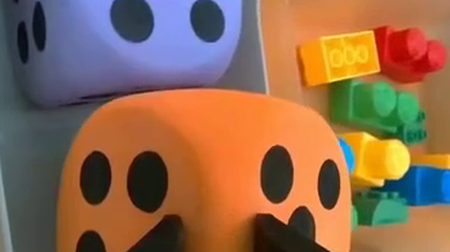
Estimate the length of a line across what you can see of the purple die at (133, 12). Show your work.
Actual size ~ 10.0 cm
Endpoints: (8, 12), (241, 12)
Size in the image = 241 - 8 = 233 px
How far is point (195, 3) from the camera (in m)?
0.154
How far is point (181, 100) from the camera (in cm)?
11.2
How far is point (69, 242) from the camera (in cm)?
13.5
